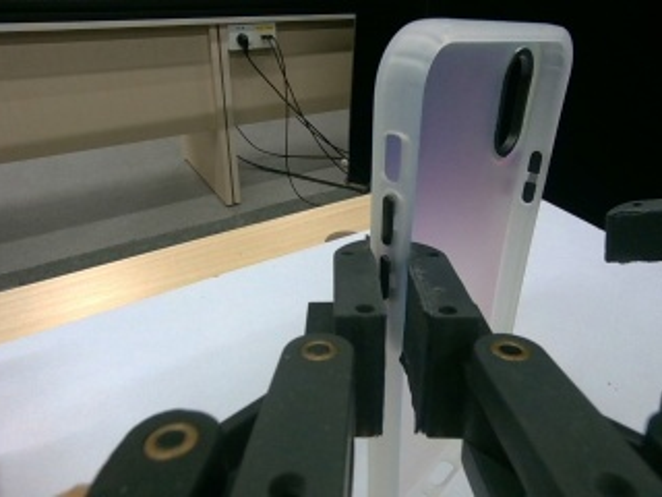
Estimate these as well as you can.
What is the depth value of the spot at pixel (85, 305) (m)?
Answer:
About 0.41 meters
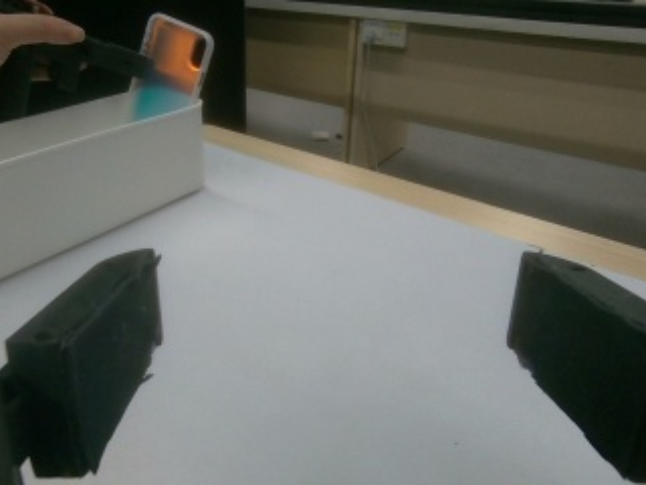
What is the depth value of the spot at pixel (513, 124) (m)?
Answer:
About 1.60 meters
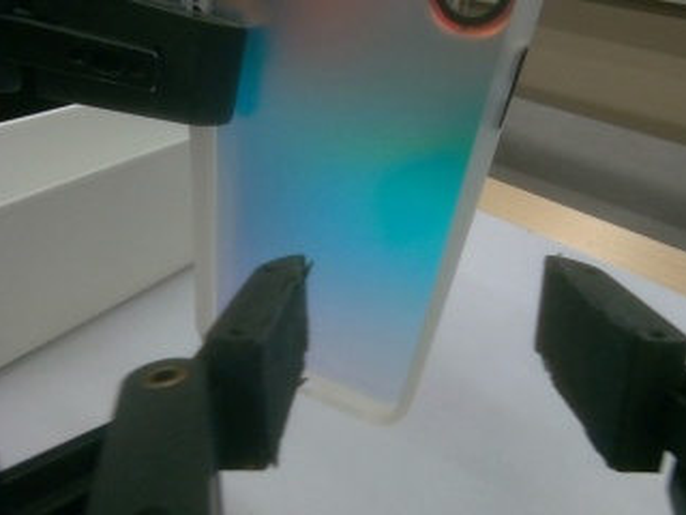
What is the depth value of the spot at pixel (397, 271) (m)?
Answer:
About 0.14 meters
